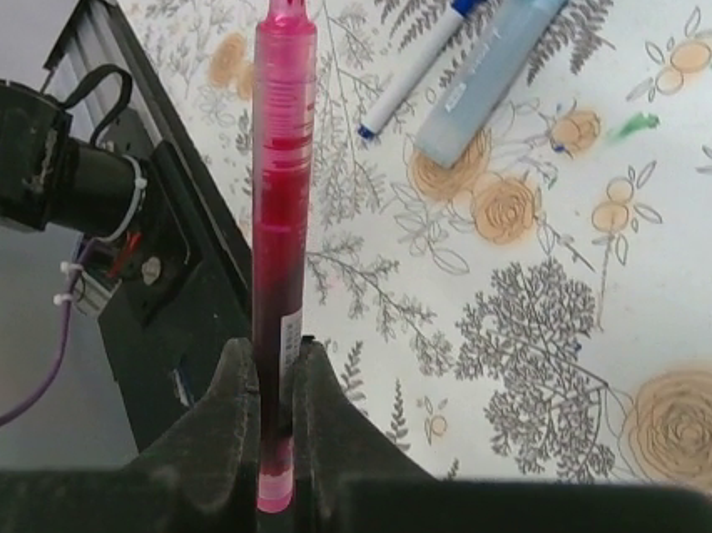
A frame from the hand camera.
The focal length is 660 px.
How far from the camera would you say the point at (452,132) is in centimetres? 28.4cm.
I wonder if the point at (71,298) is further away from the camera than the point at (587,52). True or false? True.
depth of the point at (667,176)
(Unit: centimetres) 23.4cm.
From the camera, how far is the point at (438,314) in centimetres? 28.0cm.
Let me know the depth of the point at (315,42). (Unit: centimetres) 9.7cm.
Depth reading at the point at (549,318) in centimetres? 24.8cm.
